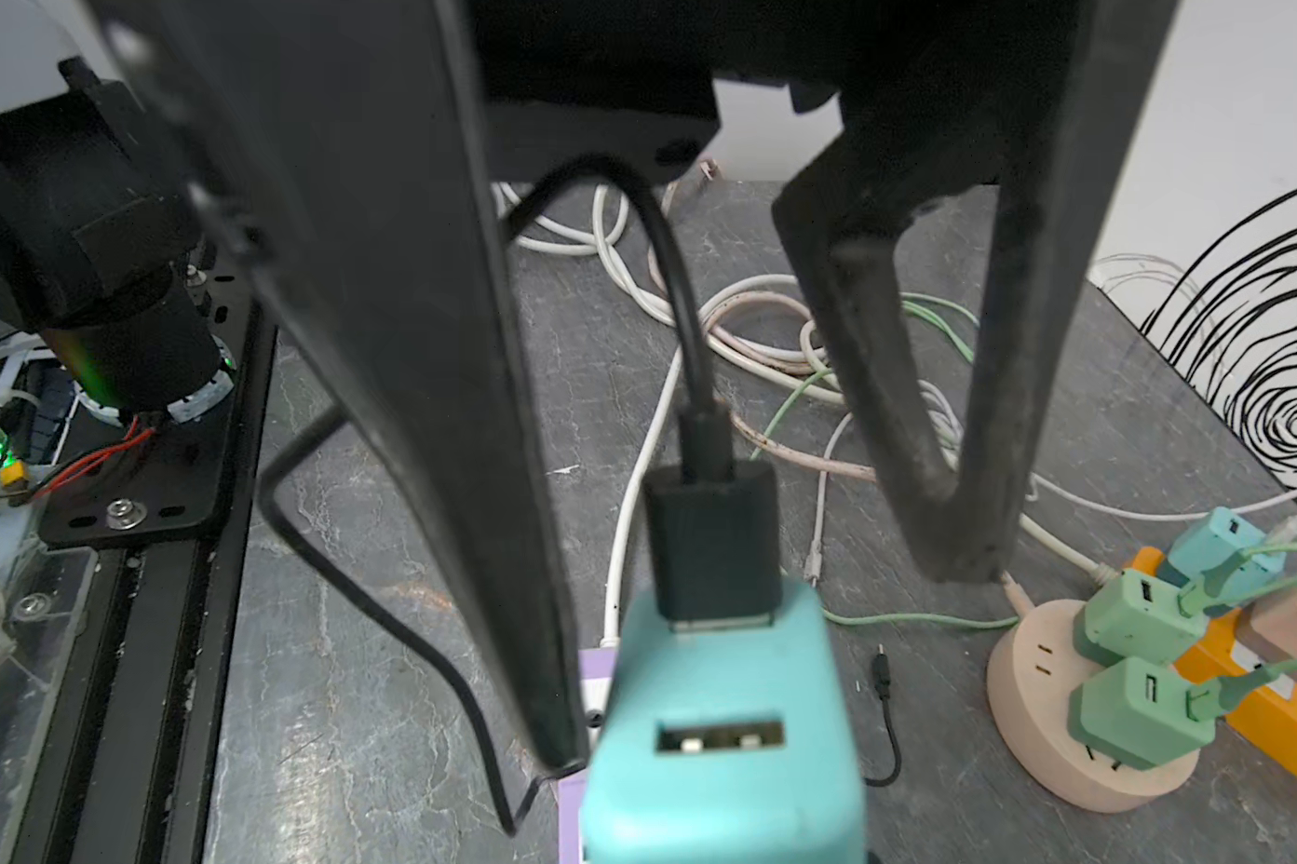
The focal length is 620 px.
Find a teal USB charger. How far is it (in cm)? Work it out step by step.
Pixel: (722, 804)
Edge pixels: (584, 841), (863, 831)
Apparent size = √((863 - 584)² + (841 - 831)²) = 279 px
Actual size ≈ 2.3 cm
Distance = focal length · actual size / apparent size = 620 · 2.3 / 279 = 5.1 cm
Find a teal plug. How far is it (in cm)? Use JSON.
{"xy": [1219, 533], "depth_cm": 33.8}
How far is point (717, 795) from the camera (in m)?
0.05
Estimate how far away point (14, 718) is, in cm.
25.4
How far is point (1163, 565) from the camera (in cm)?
36.6
